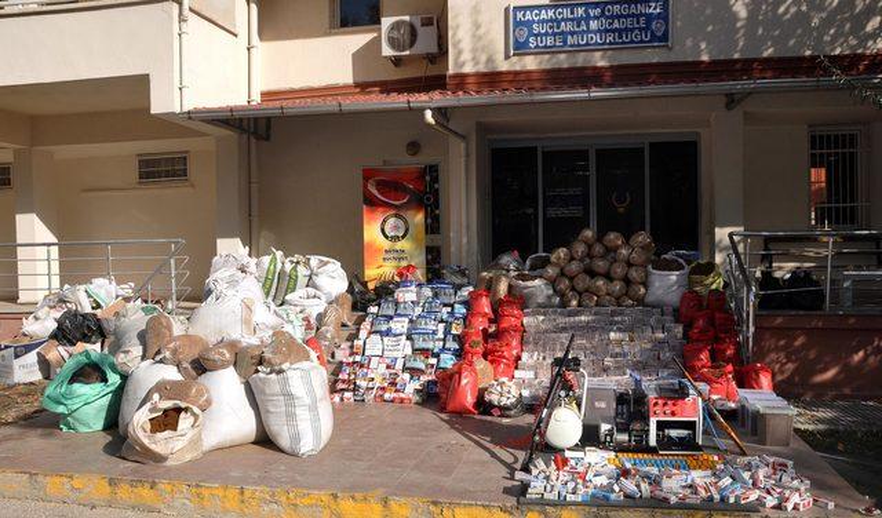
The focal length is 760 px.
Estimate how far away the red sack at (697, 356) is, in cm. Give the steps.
Endpoints: (694, 342), (694, 375)
Physical size ≈ 33.9 cm
Size in the image = 375 - 342 = 33 px
Depth = focal length * physical size / size in the image = 760 * 33.9 / 33 = 780.7 cm
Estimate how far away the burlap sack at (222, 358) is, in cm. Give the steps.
Endpoints: (198, 356), (239, 349)
Physical size ≈ 35.4 cm
Size in the image = sqrt((239 - 198)^2 + (356 - 349)^2) = 42 px
Depth = focal length * physical size / size in the image = 760 * 35.4 / 42 = 640.6 cm
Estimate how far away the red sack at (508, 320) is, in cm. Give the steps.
Endpoints: (496, 318), (523, 318)
Physical size ≈ 31.4 cm
Size in the image = 523 - 496 = 27 px
Depth = focal length * physical size / size in the image = 760 * 31.4 / 27 = 883.9 cm
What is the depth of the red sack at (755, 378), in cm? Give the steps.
Endpoints: (741, 377), (773, 377)
Physical size ≈ 31.6 cm
Size in the image = 773 - 741 = 32 px
Depth = focal length * physical size / size in the image = 760 * 31.6 / 32 = 750.5 cm
